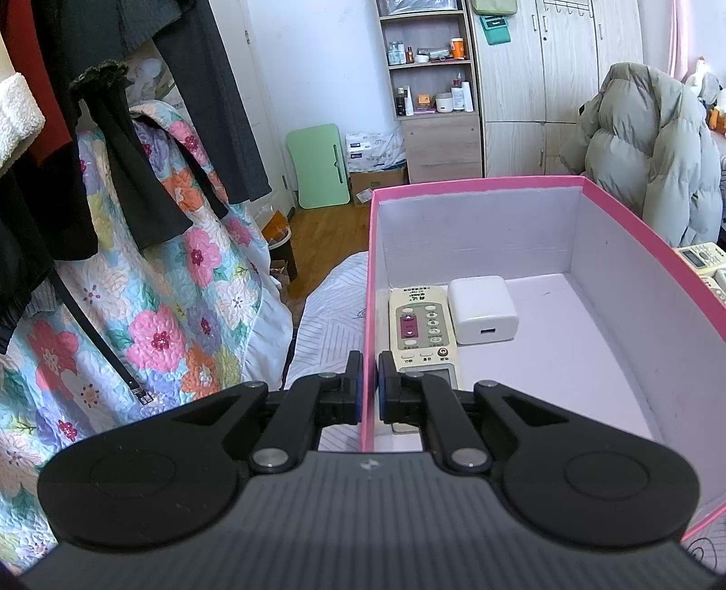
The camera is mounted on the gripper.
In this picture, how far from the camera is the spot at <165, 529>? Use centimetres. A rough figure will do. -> 4 cm
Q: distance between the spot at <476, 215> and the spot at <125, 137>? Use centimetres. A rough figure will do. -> 78 cm
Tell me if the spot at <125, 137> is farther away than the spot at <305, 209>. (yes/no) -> no
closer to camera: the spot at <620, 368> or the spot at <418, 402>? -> the spot at <418, 402>
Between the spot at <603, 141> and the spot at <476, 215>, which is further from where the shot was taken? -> the spot at <603, 141>
